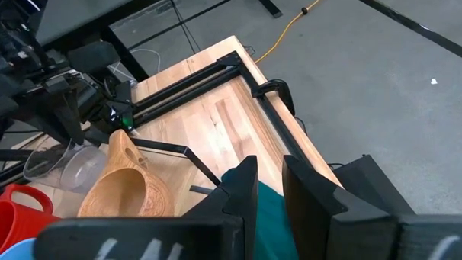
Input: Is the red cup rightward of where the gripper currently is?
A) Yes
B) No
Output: B
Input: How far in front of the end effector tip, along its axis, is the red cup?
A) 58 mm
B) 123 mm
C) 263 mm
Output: B
